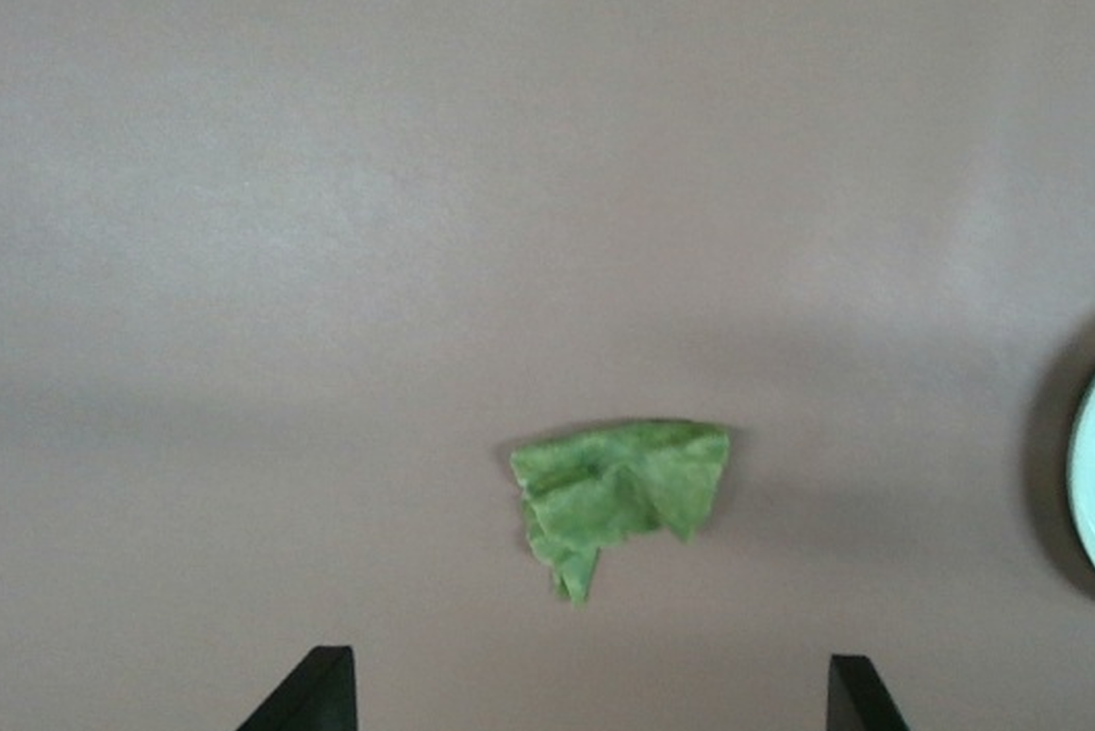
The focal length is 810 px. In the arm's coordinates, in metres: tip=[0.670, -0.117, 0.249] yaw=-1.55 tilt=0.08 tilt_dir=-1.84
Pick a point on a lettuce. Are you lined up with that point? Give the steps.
Lettuce: pixel (619, 498)
Going straight down, the gripper lands at: (587, 458)
Error right in the picture ~ 0.016 m
Error up in the picture ~ -0.021 m
Picture right, in the arm's axes = (cos(yaw), sin(yaw)) = (cos(-1.55), sin(-1.55)) = (0.021, -1.000)
Picture up, in the arm's axes = (-sin(yaw), cos(yaw)) = (1.000, 0.021)
Move = error right * picture right + error up * picture up = 0.016 * (0.021, -1.000) + (-0.021) * (1.000, 0.021) = (-0.021, -0.016) m
New position = tip + move = (0.670, -0.117) + (-0.021, -0.016) = (0.649, -0.133) m
Distance to move = sqrt((-0.021)**2 + (-0.016)**2) = 0.026 m
Lined up (within 0.02 m)? 0.026 >= 0.02, so no
